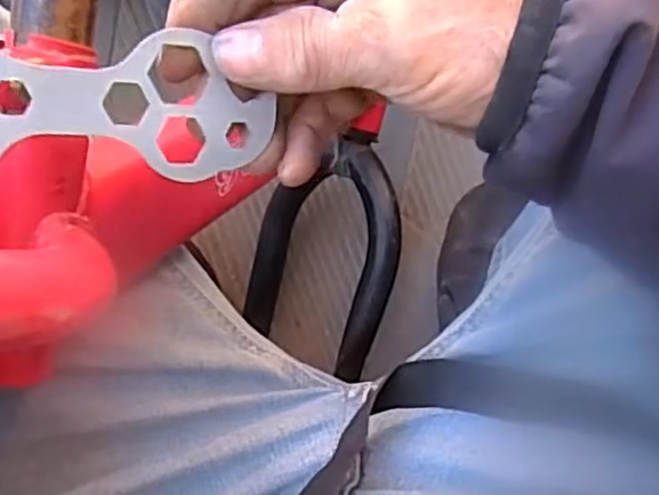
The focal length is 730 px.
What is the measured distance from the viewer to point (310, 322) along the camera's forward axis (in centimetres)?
60.6

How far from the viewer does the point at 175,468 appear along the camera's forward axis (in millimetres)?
306

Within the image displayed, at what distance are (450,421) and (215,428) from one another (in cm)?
10.5

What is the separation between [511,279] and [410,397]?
70 mm

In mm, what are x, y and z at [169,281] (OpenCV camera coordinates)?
(-72, 16, 332)

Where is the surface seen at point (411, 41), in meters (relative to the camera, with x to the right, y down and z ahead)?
(0.022, -0.055, 0.201)

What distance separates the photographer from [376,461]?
0.31 meters

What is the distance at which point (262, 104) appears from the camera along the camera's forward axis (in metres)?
0.24

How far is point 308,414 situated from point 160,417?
0.07m

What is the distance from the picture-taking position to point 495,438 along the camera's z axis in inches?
12.22

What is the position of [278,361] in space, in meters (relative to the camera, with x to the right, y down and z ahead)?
(-0.025, 0.056, 0.351)

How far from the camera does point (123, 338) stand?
1.007ft

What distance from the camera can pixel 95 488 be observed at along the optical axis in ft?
0.97

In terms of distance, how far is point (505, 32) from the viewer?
0.20 m

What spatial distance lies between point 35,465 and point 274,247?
304 mm

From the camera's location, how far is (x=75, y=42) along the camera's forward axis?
9.22 inches

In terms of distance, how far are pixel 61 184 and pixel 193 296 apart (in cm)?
10.9

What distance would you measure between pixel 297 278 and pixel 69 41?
15.22 inches
